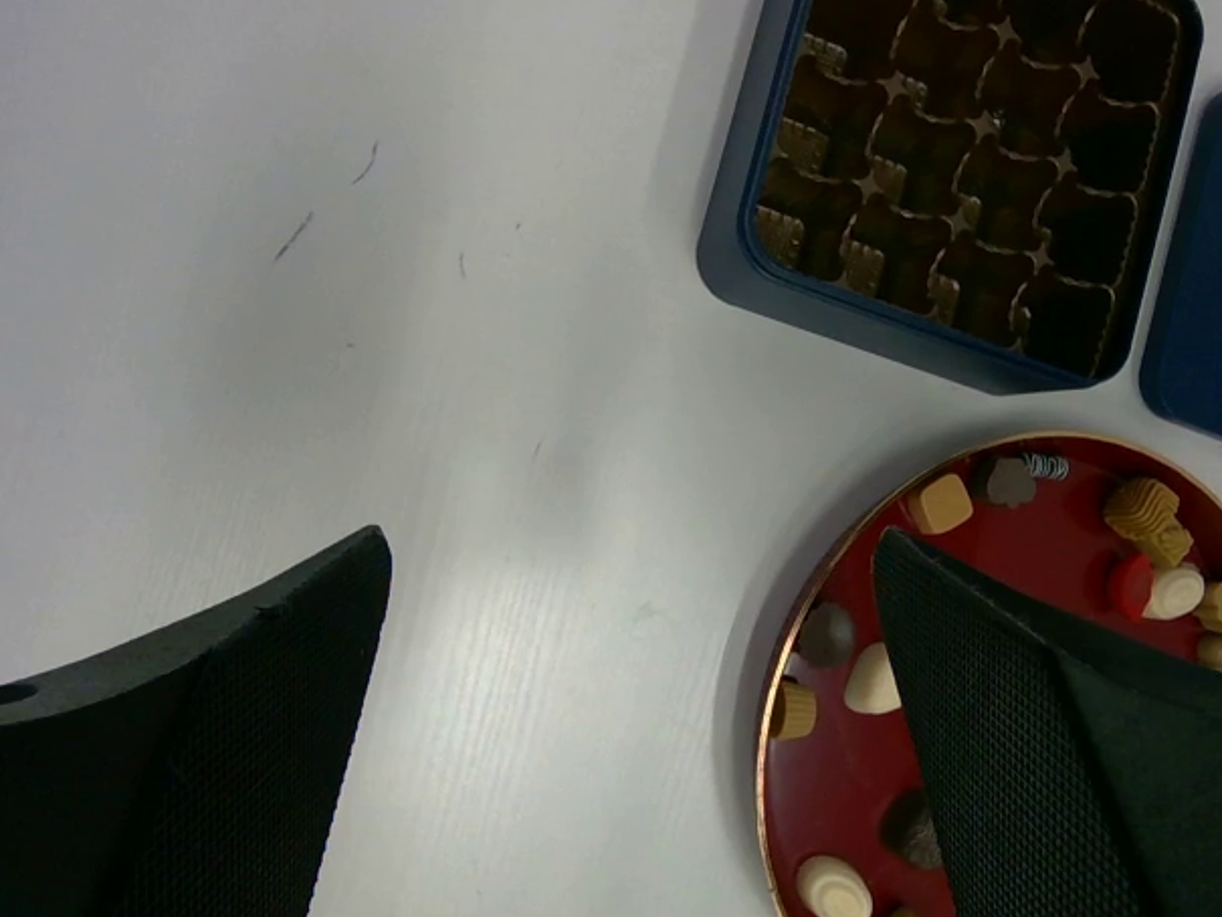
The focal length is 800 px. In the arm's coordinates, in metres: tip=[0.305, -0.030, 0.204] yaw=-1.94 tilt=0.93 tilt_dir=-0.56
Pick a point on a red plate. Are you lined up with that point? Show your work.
Red plate: at (829, 784)
Where the gripper would land if it went straight down: (524, 513)
Gap right in the picture ≈ 0.140 m
Gap up in the picture ≈ -0.128 m
Picture right, in the arm's axes = (cos(yaw), sin(yaw)) = (cos(-1.94), sin(-1.94)) = (-0.361, -0.933)
Picture up, in the arm's axes = (-sin(yaw), cos(yaw)) = (0.933, -0.361)
Move = gap right * picture right + gap up * picture up = 0.140 * (-0.361, -0.933) + (-0.128) * (0.933, -0.361) = (-0.170, -0.084) m
Goal = tip + move = (0.305, -0.030) + (-0.170, -0.084) = (0.135, -0.114) m
Length of the move = sqrt((-0.170)^2 + (-0.084)^2) = 0.190 m
Lined up (within 0.02 m)? 0.190 >= 0.02, so no
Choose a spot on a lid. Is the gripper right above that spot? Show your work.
Lid: at (1218, 354)
Where the gripper would land if it went straight down: (524, 513)
Gap right in the picture ≈ 0.369 m
Gap up in the picture ≈ 0.080 m
Picture right, in the arm's axes = (cos(yaw), sin(yaw)) = (cos(-1.94), sin(-1.94)) = (-0.361, -0.933)
Picture up, in the arm's axes = (-sin(yaw), cos(yaw)) = (0.933, -0.361)
Move = gap right * picture right + gap up * picture up = 0.369 * (-0.361, -0.933) + 0.080 * (0.933, -0.361) = (-0.059, -0.373) m
Goal = tip + move = (0.305, -0.030) + (-0.059, -0.373) = (0.246, -0.403) m
Length of the move = sqrt((-0.059)^2 + (-0.373)^2) = 0.378 m
Lined up (within 0.02 m)? 0.378 >= 0.02, so no
